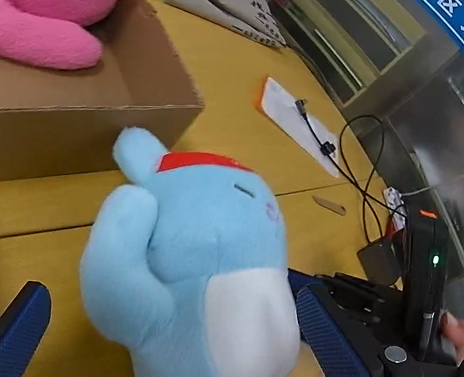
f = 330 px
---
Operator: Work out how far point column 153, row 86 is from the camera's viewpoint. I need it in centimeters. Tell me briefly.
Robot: It's 30.2cm away.
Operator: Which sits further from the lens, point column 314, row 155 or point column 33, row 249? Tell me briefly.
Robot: Point column 314, row 155.
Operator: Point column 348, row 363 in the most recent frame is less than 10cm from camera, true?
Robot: Yes.
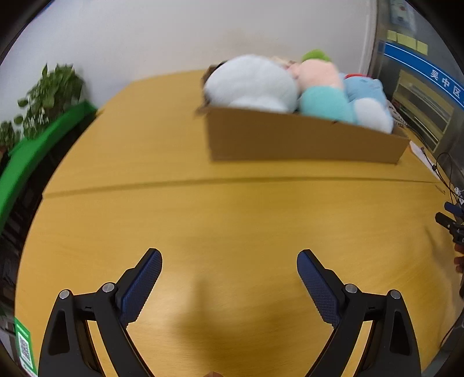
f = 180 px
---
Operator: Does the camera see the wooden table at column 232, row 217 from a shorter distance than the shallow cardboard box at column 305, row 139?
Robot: Yes.
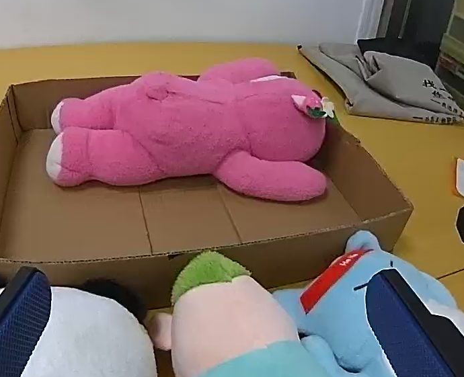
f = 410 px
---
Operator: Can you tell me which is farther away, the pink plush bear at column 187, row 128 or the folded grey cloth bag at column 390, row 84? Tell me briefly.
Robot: The folded grey cloth bag, it's more distant.
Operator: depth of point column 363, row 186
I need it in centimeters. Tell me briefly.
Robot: Approximately 53.6cm.
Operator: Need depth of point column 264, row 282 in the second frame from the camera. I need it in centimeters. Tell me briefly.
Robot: Depth: 17.2cm.
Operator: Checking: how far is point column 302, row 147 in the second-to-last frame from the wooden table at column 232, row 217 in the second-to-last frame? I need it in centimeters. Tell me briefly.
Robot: Around 17.5cm, point to point.
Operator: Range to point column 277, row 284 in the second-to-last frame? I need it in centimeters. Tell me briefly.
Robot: Point column 277, row 284 in the second-to-last frame sits about 16.9cm away.
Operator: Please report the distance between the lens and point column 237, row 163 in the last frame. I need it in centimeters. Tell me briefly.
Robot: It's about 54.9cm away.
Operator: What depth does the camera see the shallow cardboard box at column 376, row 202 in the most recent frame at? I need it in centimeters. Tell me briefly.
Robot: About 51.7cm from the camera.
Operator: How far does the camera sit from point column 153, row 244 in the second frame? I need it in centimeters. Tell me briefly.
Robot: I'd estimate 19.5cm.
